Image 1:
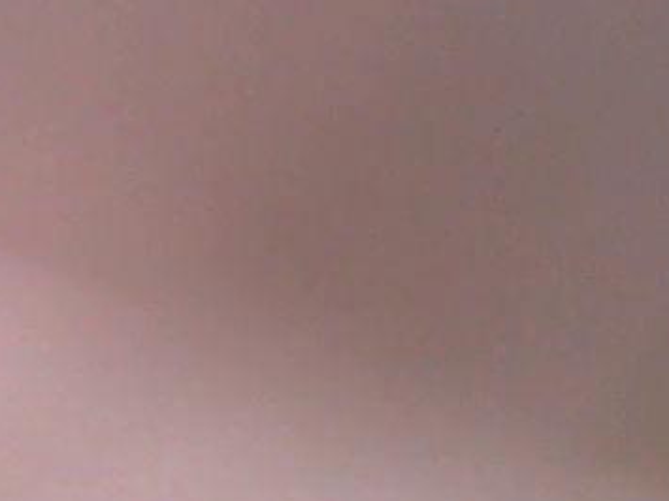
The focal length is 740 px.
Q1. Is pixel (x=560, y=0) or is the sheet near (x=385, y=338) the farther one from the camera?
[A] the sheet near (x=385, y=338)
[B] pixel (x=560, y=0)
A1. A

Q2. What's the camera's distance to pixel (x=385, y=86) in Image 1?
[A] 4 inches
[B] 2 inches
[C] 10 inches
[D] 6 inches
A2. A

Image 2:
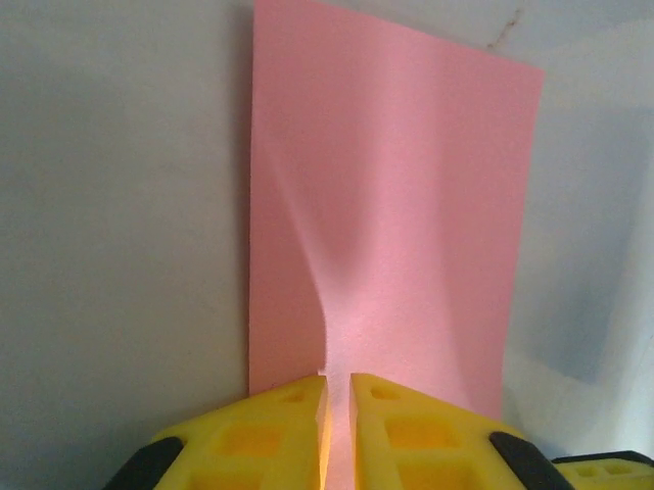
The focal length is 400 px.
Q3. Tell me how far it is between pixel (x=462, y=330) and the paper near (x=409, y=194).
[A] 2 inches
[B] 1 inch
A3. A

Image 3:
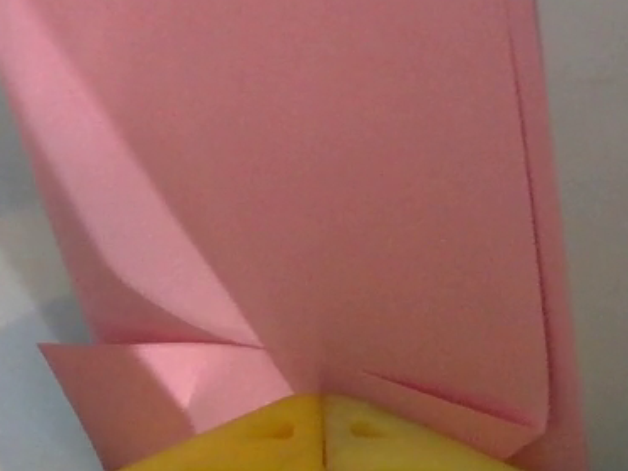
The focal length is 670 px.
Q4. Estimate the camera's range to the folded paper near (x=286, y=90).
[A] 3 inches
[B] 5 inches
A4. A

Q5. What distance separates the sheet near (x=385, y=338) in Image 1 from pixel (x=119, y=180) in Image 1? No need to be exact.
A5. 2 inches

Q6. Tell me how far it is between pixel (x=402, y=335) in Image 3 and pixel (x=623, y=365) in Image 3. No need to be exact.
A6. 1 inch

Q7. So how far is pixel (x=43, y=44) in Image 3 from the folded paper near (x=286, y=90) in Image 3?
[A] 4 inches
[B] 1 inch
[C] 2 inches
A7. C

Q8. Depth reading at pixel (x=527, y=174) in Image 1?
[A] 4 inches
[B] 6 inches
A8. A

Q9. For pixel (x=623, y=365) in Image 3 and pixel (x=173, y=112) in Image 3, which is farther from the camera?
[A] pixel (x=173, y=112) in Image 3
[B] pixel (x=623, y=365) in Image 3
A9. A

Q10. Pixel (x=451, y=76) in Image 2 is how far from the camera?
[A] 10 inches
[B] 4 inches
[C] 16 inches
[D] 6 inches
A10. B

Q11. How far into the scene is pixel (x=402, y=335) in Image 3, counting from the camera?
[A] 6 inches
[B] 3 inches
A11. B

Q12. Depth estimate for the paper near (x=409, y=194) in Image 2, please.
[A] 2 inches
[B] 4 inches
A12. B

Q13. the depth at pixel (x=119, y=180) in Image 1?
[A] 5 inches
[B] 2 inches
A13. A

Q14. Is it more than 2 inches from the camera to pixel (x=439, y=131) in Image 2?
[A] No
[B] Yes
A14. B

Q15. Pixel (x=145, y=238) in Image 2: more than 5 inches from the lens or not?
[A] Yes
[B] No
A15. B

